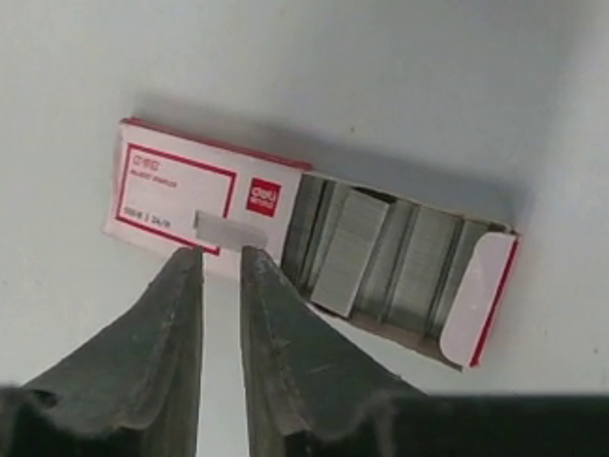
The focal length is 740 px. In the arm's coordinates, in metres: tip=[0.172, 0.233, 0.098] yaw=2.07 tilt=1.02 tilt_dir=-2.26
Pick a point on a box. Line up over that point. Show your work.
Box: at (407, 270)
Spot straight below the gripper: (343, 247)
Gap right in the picture ≈ 0.016 m
Gap up in the picture ≈ -0.006 m
Picture right, in the arm's axes = (cos(yaw), sin(yaw)) = (cos(2.07), sin(2.07)) = (-0.479, 0.878)
Picture up, in the arm's axes = (-sin(yaw), cos(yaw)) = (-0.878, -0.479)
Move = gap right × picture right + gap up × picture up = 0.016 × (-0.479, 0.878) + (-0.006) × (-0.878, -0.479) = (-0.002, 0.017) m
Goal = tip + move = (0.172, 0.233) + (-0.002, 0.017) = (0.170, 0.250) m
Length of the move = √((-0.002)² + 0.017²) = 0.017 m
Lined up already (within 0.02 m)? 0.017 < 0.02, so yes
